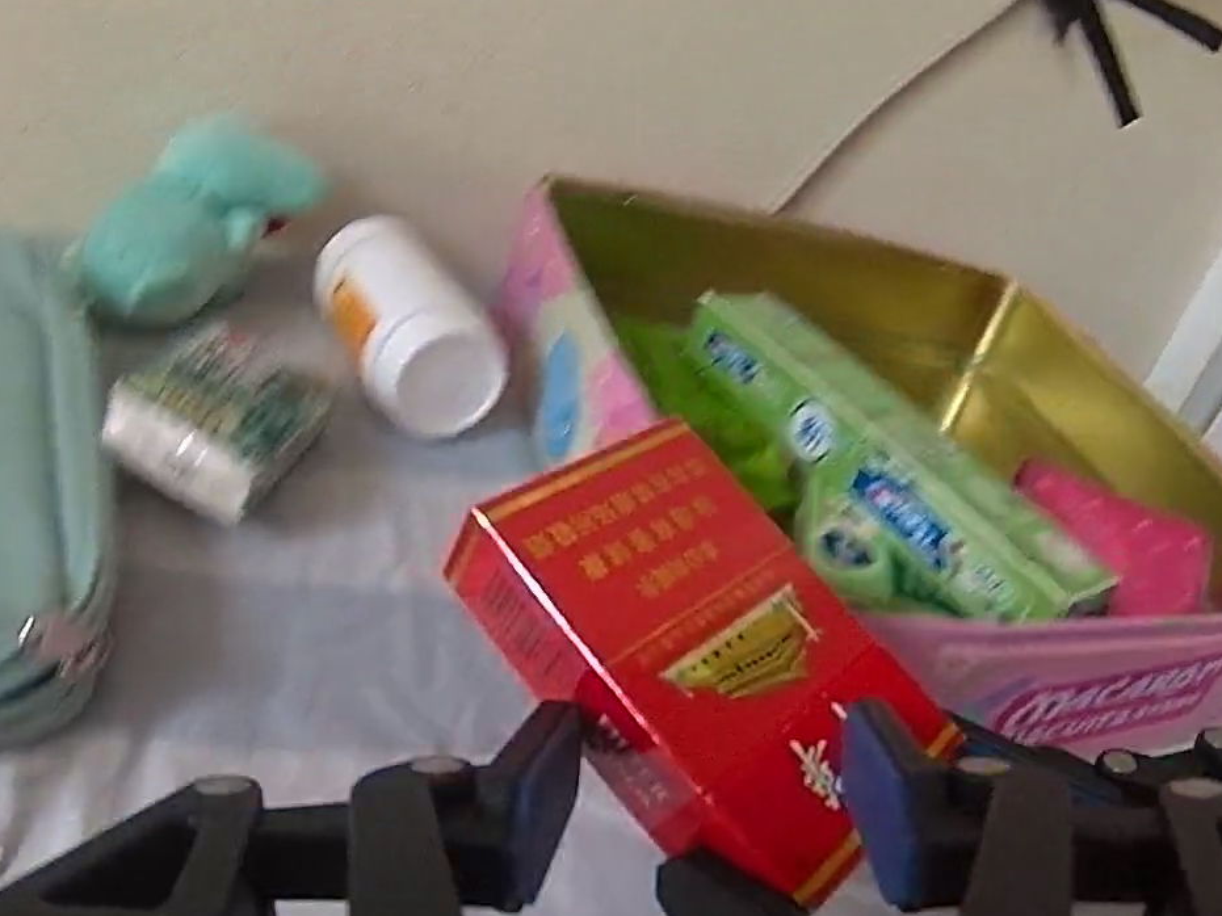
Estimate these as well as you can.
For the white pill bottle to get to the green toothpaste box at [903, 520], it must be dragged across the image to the right.
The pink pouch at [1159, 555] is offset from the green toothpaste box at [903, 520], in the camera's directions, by 12.1 centimeters to the right, 1.6 centimeters down and 4.1 centimeters forward.
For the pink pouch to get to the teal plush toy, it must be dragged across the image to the left.
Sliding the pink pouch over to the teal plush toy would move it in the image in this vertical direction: up.
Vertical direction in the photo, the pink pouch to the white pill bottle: up.
